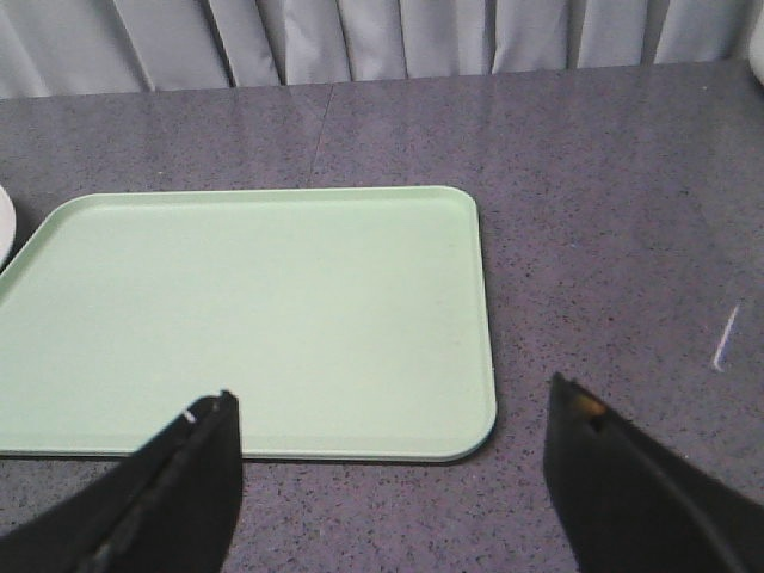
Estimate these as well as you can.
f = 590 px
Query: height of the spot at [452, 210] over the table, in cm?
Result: 0.0 cm
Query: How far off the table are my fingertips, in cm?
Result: 19.7 cm
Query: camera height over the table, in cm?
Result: 29.8 cm
